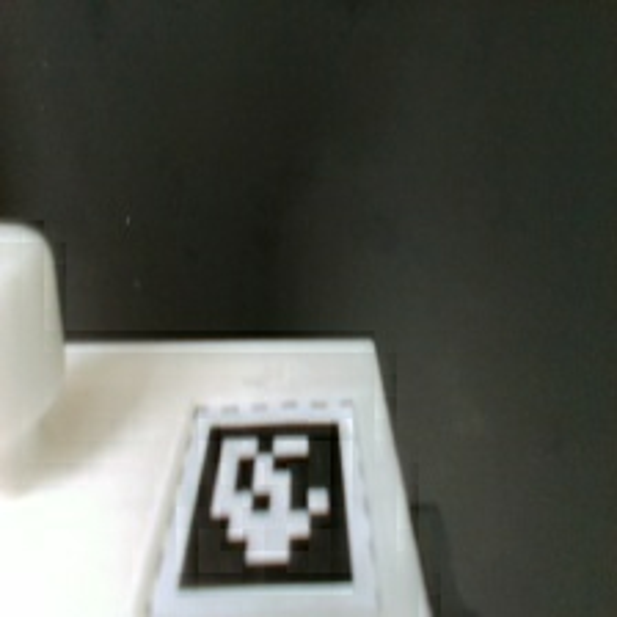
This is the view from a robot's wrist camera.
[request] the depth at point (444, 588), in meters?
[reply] 0.157
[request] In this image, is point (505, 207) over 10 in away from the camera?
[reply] No
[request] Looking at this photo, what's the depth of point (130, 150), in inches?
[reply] 4.9
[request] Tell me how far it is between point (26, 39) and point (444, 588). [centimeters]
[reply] 16.3
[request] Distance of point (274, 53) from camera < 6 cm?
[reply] No
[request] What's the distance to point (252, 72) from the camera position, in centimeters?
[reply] 12.0
